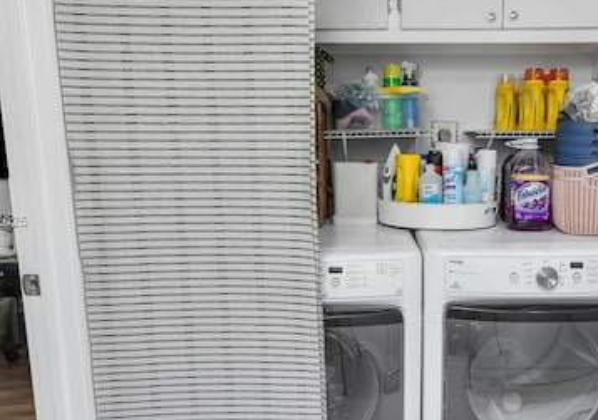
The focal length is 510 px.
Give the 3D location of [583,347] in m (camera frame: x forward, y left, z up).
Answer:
(1.37, -0.81, -0.39)

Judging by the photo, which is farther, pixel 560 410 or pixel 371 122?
pixel 371 122

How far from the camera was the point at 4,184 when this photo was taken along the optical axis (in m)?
3.90

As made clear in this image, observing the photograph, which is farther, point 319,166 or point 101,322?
point 319,166

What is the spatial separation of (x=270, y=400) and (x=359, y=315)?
1.07 feet

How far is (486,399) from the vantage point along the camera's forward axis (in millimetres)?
1440

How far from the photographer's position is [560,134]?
152 cm

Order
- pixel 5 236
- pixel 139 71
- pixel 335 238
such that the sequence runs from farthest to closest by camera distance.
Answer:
pixel 5 236
pixel 335 238
pixel 139 71

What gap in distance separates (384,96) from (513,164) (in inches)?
19.9

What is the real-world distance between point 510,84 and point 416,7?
47cm

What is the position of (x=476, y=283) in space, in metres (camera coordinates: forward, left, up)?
(1.35, -0.49, -0.20)

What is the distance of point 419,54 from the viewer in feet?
6.32

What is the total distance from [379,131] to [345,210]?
12.0 inches

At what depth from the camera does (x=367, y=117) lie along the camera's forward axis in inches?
71.7

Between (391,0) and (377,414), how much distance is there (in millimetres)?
1294

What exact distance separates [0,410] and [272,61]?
165cm

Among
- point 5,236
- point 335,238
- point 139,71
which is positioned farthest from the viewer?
point 5,236

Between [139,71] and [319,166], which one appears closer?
[139,71]

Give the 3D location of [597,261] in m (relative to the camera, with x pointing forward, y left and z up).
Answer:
(1.32, -0.82, -0.14)

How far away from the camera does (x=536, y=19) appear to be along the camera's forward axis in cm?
162

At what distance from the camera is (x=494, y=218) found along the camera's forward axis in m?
1.63

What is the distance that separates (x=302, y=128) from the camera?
1.26 meters

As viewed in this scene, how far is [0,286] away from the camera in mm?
1860
